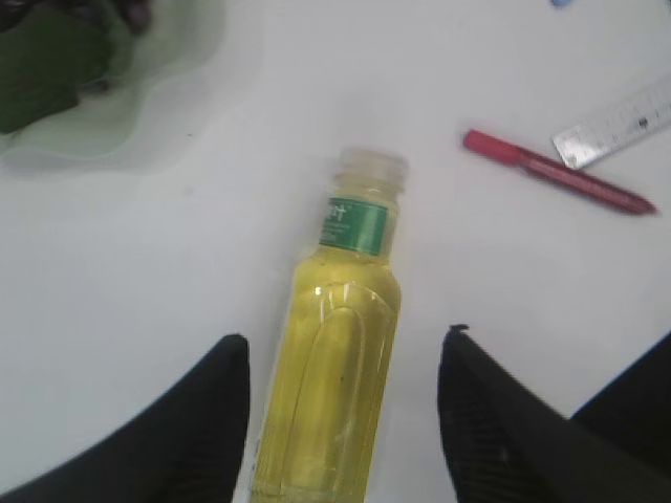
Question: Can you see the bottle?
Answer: Yes

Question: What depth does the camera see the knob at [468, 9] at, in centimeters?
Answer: No knob visible

